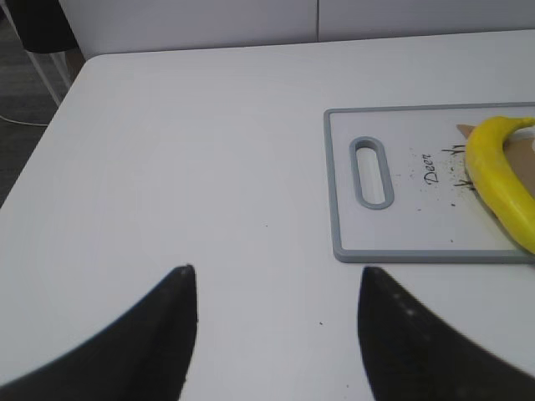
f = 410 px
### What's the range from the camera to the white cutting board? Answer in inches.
16 inches

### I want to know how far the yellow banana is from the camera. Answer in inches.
16 inches

